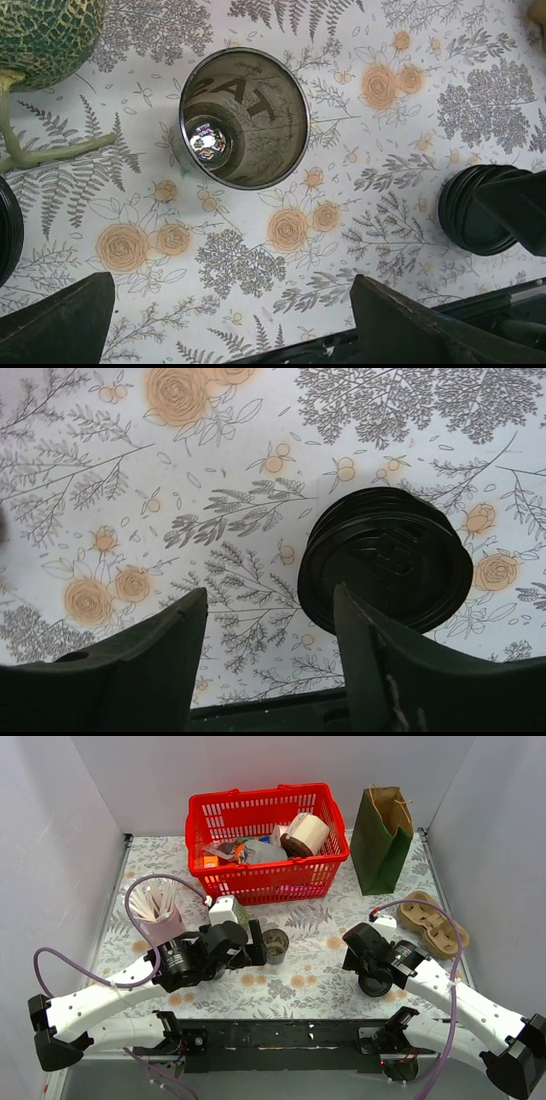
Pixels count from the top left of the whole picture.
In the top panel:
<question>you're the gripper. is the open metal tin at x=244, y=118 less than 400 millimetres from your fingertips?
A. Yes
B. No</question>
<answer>A</answer>
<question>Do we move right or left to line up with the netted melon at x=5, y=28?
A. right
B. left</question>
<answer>B</answer>
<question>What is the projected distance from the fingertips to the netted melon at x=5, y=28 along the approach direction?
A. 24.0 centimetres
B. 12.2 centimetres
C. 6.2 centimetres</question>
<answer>B</answer>
